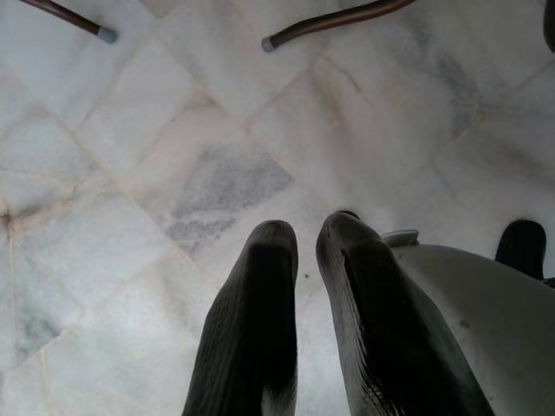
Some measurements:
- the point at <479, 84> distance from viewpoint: 63.0 cm
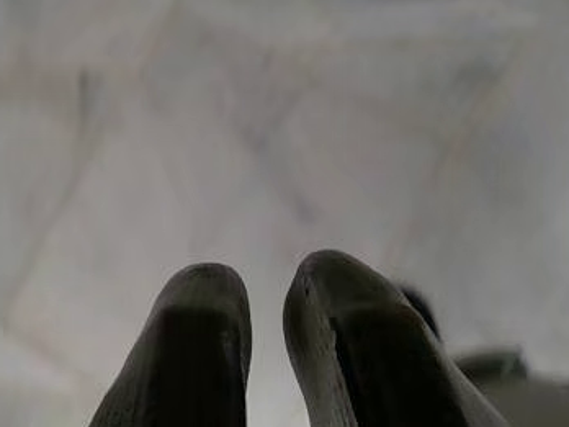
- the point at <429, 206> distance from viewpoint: 67.3 cm
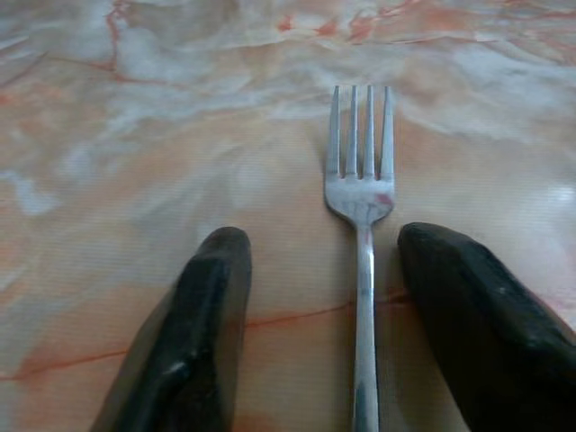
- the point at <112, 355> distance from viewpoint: 9.1 cm
